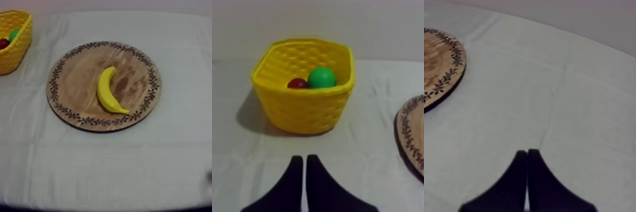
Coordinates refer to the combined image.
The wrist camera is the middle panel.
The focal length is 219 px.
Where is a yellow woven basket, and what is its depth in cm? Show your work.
Pixel: (301, 107)
Edges: (253, 86), (353, 86)
Apparent size = 353 - 253 = 100 px
Actual size ≈ 17.9 cm
Distance = focal length · actual size / apparent size = 219 · 17.9 / 100 = 39.2 cm
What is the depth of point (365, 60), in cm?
69.1
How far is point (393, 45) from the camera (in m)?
0.664
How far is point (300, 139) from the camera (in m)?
0.431
